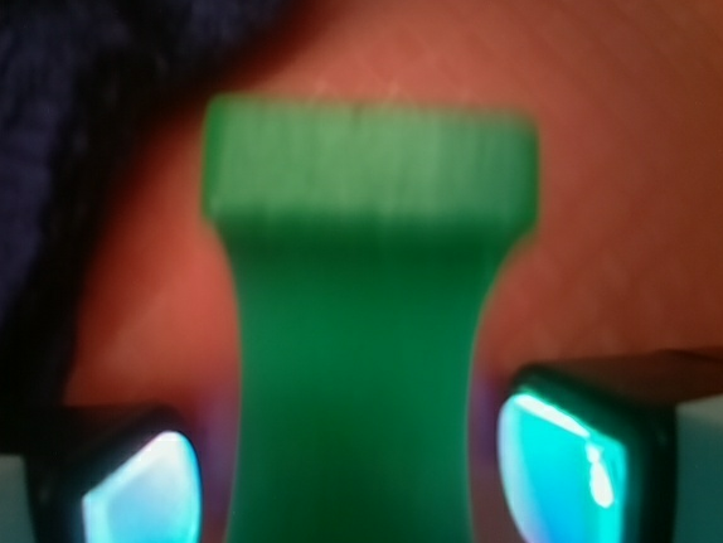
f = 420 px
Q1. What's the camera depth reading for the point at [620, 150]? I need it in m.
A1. 0.083 m.

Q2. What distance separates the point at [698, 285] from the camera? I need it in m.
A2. 0.080 m.

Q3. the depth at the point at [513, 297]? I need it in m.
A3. 0.073 m.

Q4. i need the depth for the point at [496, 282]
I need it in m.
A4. 0.073 m.

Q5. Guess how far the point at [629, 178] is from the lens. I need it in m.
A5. 0.083 m.

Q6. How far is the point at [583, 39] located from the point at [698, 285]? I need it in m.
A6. 0.056 m.

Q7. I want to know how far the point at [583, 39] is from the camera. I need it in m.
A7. 0.086 m.

